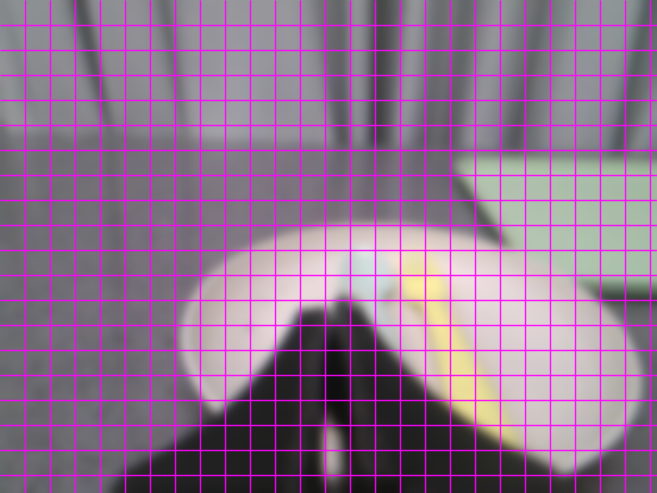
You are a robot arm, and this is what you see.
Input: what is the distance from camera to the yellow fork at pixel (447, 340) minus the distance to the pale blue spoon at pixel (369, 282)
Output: about -4.6 centimetres
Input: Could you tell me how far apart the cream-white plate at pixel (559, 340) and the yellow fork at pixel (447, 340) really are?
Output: about 5.9 centimetres
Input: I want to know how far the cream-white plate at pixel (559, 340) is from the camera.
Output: about 25.5 centimetres
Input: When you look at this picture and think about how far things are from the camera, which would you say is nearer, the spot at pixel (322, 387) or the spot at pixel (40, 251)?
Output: the spot at pixel (322, 387)
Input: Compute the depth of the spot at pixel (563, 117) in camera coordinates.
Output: about 64.6 centimetres
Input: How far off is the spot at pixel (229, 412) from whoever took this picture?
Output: about 7.3 centimetres
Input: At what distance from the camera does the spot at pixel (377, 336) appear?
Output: about 10.4 centimetres
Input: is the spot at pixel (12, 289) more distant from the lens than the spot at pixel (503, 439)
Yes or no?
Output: yes
